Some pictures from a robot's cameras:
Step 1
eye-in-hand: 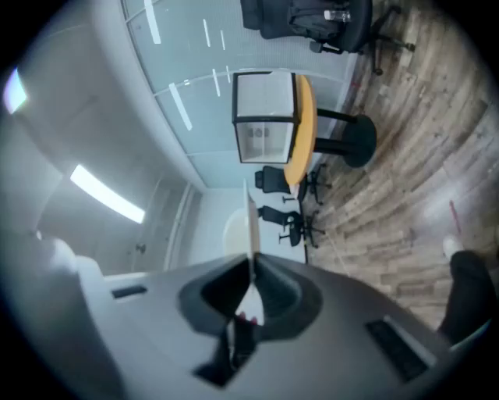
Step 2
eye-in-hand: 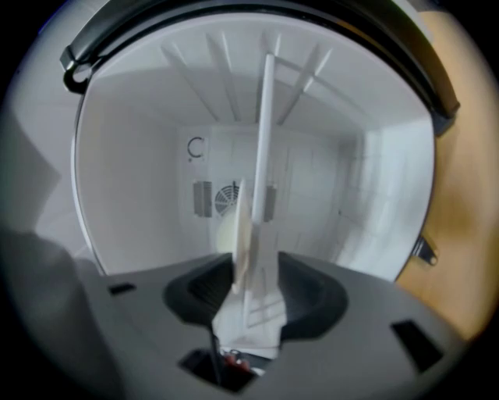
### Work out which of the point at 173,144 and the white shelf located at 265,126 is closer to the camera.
The white shelf located at 265,126

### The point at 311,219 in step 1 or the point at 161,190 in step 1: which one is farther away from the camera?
The point at 161,190 in step 1

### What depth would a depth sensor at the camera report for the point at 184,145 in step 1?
5.6 ft

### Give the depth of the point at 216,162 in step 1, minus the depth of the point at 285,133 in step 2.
5.9 ft

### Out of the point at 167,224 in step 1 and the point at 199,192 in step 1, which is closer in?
The point at 167,224 in step 1

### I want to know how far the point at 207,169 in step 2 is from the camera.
0.8 ft

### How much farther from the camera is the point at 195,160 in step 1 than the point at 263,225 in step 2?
5.7 ft

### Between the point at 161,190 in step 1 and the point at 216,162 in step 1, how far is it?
5.3 ft

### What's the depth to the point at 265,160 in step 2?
0.3 ft

